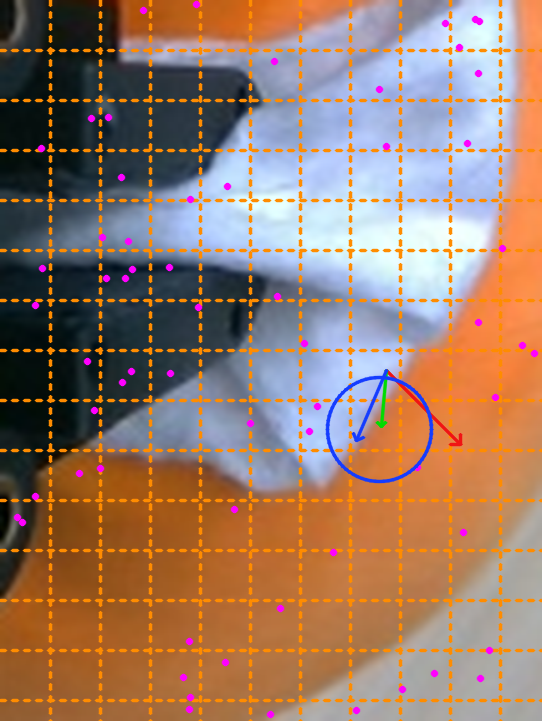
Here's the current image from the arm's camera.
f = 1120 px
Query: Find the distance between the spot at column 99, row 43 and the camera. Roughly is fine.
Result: 3 inches
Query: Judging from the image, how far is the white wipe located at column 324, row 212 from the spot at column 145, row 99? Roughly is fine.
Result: 1 inch
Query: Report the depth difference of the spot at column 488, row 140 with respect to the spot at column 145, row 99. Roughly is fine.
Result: 1 inch
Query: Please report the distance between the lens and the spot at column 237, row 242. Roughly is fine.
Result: 4 inches
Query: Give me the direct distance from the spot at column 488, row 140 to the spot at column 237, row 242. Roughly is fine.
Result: 1 inch
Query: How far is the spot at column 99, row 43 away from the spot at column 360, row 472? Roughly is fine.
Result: 2 inches
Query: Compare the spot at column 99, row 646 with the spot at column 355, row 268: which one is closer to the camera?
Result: the spot at column 355, row 268
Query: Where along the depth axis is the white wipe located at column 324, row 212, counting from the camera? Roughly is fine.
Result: 4 inches
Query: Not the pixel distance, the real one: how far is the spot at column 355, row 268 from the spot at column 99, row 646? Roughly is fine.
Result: 2 inches
